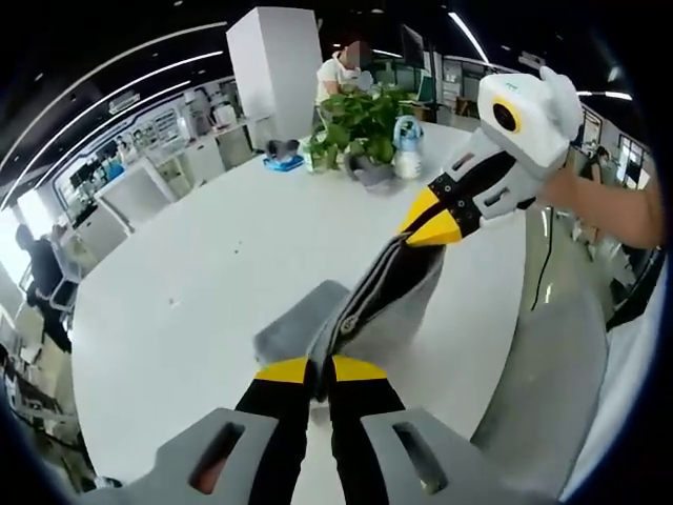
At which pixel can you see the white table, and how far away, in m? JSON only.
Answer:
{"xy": [179, 305], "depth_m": 0.406}

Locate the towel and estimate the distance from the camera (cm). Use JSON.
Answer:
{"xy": [367, 305], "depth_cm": 13.8}

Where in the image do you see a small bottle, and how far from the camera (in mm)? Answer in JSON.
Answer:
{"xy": [408, 147], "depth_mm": 599}

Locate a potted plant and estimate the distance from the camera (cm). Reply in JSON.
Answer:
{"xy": [363, 121], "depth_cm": 56.6}

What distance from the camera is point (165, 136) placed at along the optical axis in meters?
4.115

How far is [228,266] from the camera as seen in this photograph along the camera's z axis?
474mm

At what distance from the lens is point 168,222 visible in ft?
2.268

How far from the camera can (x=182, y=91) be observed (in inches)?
148.06

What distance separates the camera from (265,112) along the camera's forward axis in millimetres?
2715

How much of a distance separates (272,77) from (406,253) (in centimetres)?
329.1

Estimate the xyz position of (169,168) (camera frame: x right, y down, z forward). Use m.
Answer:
(-3.477, -1.905, 3.703)

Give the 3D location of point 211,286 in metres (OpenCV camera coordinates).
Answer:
(-0.253, 0.067, 0.436)

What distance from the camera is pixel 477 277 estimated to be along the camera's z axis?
0.371 metres

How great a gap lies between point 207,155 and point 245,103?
1620mm

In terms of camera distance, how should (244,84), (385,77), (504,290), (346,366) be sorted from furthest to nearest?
1. (385,77)
2. (244,84)
3. (504,290)
4. (346,366)

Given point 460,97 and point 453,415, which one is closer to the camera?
point 453,415

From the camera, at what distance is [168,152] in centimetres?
210.0

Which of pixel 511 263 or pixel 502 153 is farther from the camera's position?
pixel 511 263

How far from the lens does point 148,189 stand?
80.8 centimetres

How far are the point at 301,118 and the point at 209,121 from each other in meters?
1.400

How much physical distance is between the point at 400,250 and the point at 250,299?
317 millimetres
